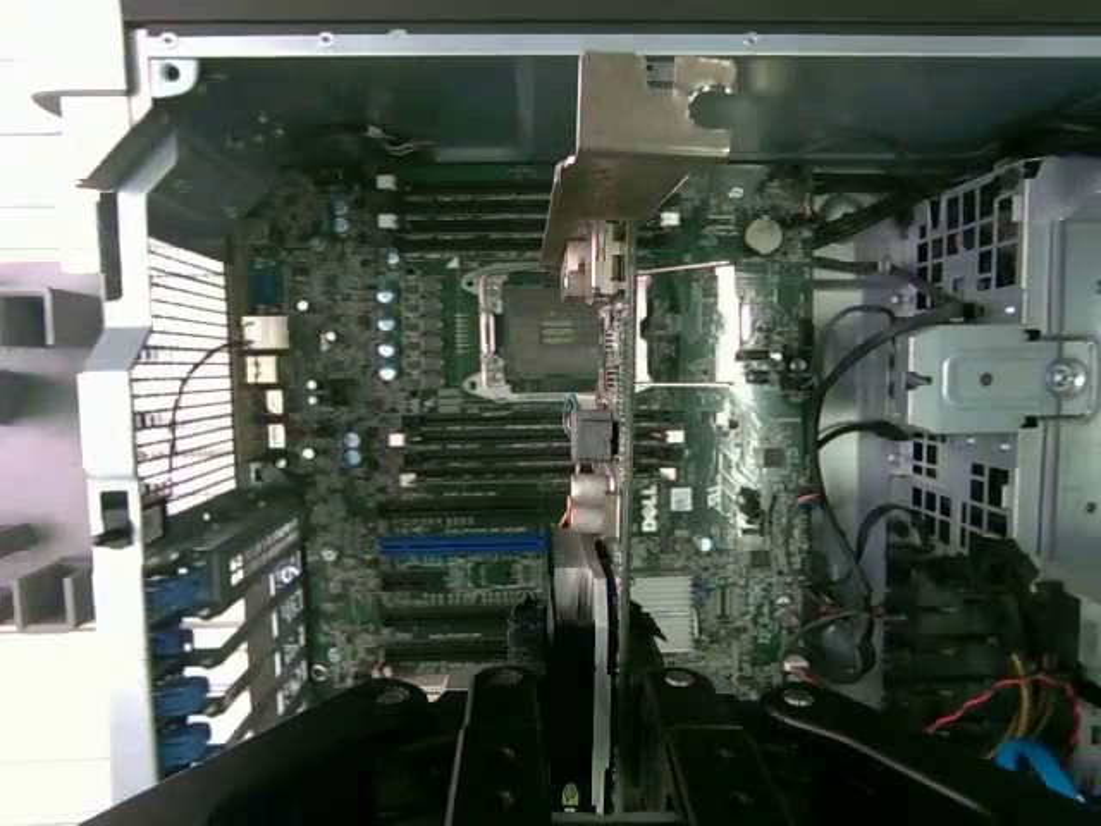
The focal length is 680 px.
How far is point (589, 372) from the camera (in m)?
0.371
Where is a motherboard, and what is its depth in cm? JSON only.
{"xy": [434, 365], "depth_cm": 36.6}
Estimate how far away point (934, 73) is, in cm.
24.0
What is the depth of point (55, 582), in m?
0.370
